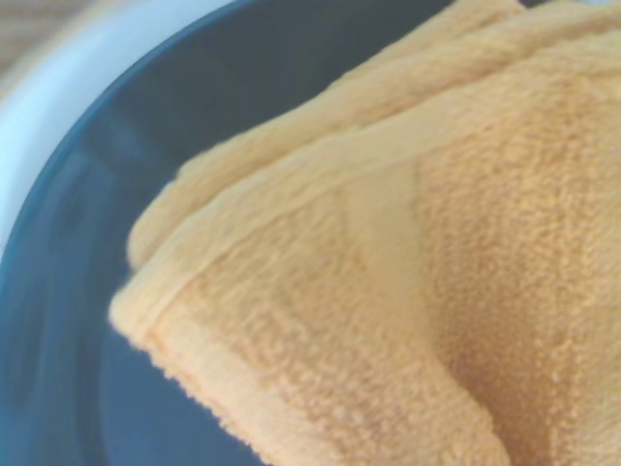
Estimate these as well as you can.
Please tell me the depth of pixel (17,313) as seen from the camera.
17.5 cm or so.

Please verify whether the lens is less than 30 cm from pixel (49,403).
yes

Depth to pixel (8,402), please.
It's 17.7 cm away.

